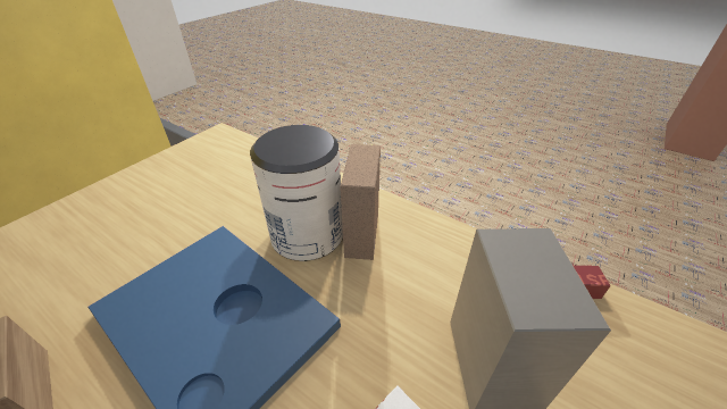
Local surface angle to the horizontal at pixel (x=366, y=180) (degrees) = 0
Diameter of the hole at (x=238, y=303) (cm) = 3.9
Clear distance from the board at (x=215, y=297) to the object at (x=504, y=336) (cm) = 8.9
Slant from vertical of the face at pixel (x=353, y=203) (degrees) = 0
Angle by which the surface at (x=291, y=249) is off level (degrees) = 90
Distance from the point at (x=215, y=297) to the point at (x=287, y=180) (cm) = 11.8
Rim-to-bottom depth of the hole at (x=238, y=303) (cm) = 0.9
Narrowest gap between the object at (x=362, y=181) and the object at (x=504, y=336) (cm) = 9.1
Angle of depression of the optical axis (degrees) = 40
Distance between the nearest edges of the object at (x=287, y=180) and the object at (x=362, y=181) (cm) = 0.5
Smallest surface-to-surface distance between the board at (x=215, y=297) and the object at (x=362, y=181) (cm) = 5.6
